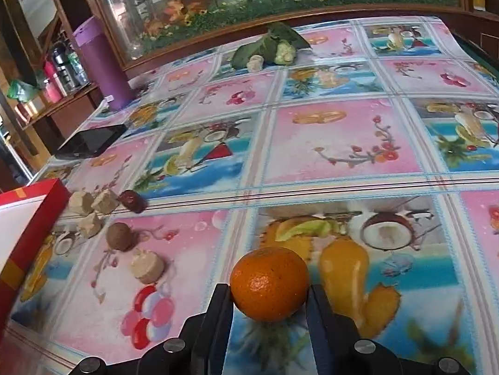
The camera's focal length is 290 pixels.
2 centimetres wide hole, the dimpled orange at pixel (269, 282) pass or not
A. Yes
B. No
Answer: B
